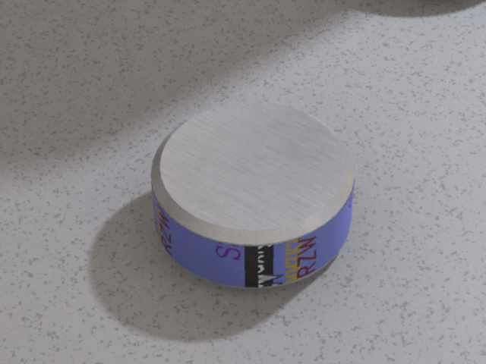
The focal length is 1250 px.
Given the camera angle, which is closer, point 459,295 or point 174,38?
point 459,295

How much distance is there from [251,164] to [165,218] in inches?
1.67

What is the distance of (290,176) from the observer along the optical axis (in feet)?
1.681

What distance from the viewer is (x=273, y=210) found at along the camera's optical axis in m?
0.499

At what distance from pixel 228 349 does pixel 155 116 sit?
0.144 metres

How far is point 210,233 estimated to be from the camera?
494 mm

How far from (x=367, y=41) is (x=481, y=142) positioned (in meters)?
0.089

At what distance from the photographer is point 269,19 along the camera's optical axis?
0.645 metres

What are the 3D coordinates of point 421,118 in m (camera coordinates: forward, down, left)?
(0.589, -0.030, -0.084)

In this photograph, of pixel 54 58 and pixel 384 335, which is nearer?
pixel 384 335

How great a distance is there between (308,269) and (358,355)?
4.3cm

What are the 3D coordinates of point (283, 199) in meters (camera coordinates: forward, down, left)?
(0.503, 0.007, -0.016)

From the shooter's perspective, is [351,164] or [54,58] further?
[54,58]

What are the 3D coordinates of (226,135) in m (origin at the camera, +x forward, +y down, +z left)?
(0.530, -0.020, 0.007)

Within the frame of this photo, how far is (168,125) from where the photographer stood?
1.928ft

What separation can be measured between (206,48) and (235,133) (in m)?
0.109

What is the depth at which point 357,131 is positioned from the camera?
1.913 feet

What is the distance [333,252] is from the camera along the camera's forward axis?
20.41 inches

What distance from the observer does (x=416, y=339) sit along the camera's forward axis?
0.496 m

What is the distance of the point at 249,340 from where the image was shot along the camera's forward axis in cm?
49.6

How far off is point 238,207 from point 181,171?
3.1 centimetres
